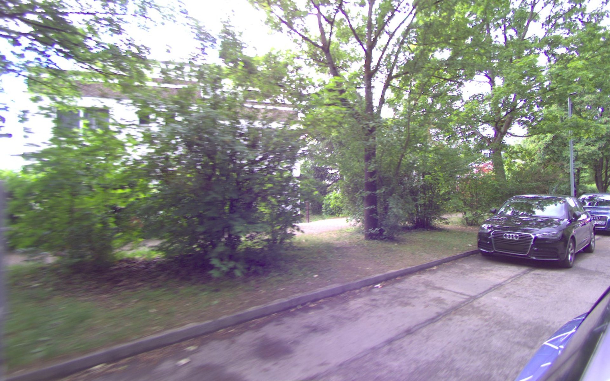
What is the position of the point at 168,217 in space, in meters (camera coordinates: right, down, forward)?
(-2.51, 0.55, 5.95)

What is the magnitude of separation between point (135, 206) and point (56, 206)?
57.0 inches

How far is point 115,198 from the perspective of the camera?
5718 millimetres

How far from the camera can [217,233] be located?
5.40 metres

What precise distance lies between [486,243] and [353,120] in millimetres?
3891

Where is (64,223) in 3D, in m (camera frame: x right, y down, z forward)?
(-4.52, 0.68, 6.02)

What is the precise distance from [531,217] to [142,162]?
7.51 meters

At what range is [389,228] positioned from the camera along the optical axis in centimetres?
782

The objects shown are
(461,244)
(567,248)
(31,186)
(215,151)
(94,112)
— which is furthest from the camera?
(461,244)

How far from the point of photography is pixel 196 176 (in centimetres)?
490

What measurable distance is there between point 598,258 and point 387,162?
4.94 meters

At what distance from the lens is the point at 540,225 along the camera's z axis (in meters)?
6.26

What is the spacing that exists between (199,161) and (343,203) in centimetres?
671

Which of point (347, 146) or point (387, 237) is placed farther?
point (347, 146)

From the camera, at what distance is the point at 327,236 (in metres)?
9.08

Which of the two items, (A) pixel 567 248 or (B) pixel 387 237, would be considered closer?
(A) pixel 567 248

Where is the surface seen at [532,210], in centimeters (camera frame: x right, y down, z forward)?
(599, 60, 818)

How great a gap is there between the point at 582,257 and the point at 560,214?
120 cm

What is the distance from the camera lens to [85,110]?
5.29 metres

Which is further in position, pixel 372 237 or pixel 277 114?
pixel 372 237

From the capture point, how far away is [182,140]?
4938 millimetres

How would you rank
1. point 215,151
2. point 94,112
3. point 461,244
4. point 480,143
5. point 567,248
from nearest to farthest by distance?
point 215,151 → point 94,112 → point 567,248 → point 461,244 → point 480,143

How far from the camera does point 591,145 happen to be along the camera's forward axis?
21508 mm
